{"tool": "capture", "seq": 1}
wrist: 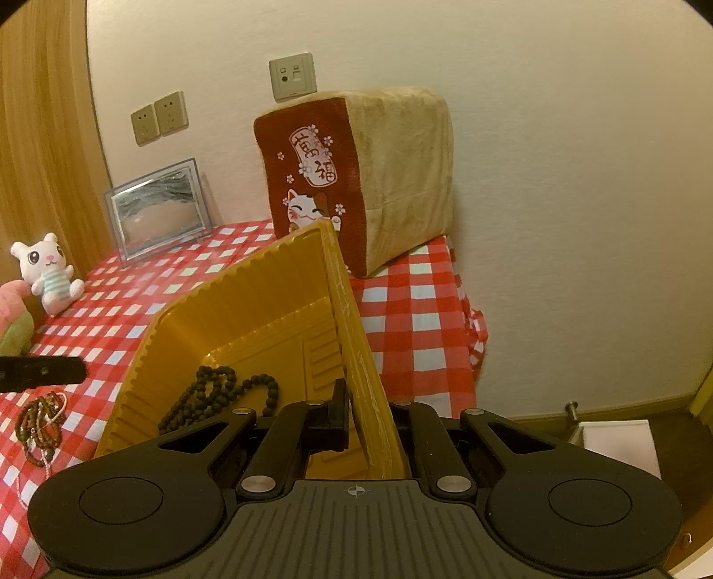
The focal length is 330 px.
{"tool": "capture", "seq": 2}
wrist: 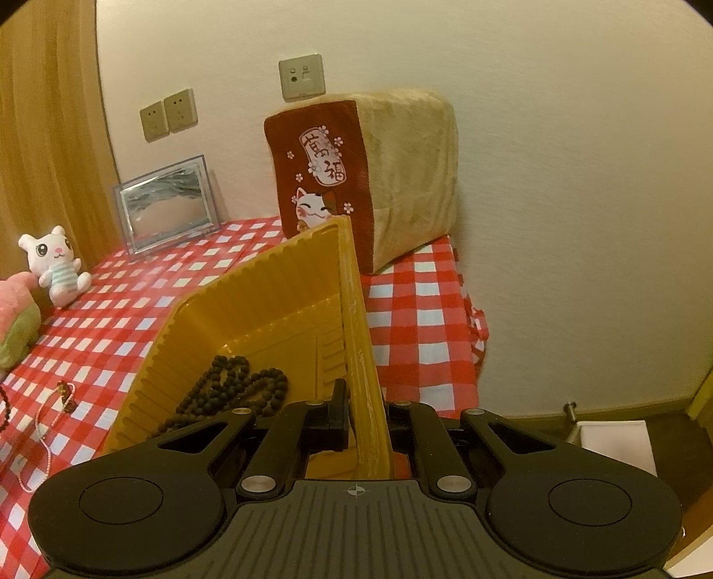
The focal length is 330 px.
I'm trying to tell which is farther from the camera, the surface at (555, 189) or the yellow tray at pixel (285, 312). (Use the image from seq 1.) surface at (555, 189)
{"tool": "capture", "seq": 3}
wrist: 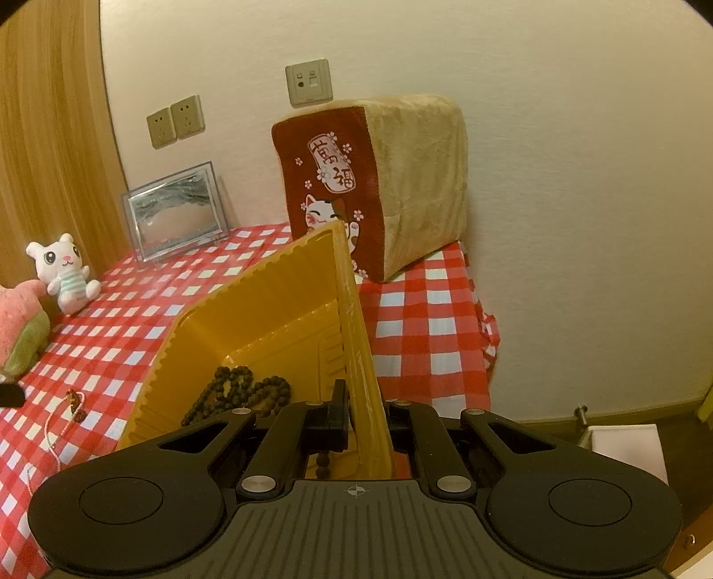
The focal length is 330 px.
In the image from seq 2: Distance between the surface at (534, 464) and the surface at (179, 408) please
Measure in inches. 9.1
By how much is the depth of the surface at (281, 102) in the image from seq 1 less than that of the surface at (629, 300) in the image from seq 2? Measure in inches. 4.1
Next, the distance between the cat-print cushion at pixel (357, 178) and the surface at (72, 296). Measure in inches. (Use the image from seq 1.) 23.3
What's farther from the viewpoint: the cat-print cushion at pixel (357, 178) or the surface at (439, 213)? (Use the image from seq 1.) surface at (439, 213)
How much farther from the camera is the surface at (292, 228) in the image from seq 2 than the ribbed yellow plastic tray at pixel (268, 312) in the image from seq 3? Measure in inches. 9.0
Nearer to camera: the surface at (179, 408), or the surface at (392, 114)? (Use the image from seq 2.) surface at (179, 408)
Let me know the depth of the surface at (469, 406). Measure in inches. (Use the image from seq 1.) 9.2
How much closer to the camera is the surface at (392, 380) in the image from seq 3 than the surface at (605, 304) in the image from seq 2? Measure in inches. 14.6
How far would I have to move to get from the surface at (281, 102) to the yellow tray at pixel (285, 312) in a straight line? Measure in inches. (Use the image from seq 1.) 18.1
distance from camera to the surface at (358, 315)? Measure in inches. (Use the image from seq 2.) 5.8
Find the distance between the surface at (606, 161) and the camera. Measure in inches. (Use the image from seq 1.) 18.7
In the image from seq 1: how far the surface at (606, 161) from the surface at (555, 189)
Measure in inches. 5.5
